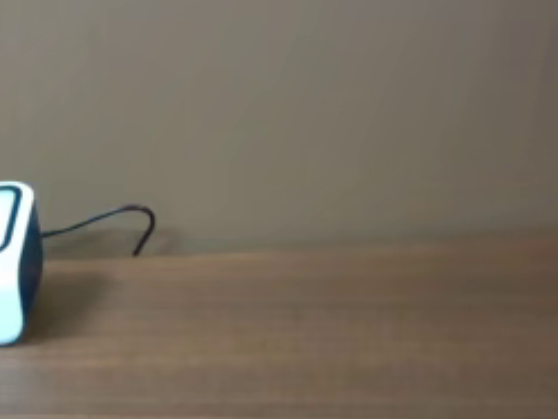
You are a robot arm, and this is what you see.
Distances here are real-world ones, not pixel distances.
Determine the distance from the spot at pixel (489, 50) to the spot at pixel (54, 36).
0.334m
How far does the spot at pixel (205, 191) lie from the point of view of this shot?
0.632m
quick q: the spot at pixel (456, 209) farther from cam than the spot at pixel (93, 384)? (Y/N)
Y
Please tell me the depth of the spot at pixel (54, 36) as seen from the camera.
0.580m
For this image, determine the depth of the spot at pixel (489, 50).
0.601m
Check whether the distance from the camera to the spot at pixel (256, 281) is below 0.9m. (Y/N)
Y
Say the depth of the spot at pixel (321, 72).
0.601m
